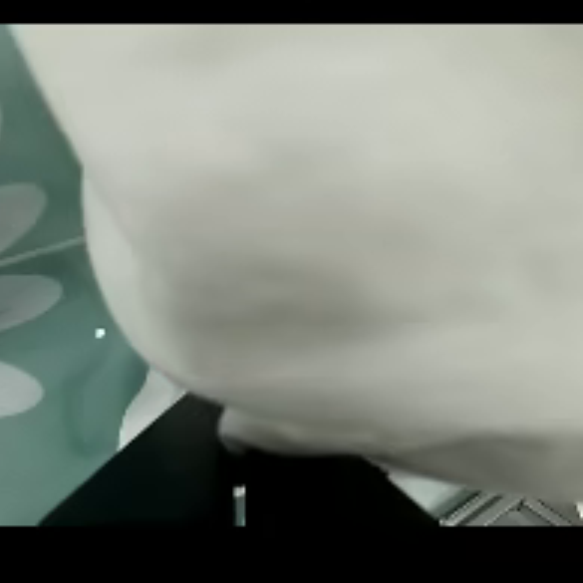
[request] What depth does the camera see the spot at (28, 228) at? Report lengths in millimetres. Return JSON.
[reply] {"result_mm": 146}
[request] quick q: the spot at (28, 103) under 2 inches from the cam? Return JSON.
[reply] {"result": false}
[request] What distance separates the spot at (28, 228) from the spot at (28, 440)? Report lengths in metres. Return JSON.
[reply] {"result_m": 0.053}
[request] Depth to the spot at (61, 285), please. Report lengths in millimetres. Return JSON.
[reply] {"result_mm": 156}
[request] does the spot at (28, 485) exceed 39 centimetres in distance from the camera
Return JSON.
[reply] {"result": false}
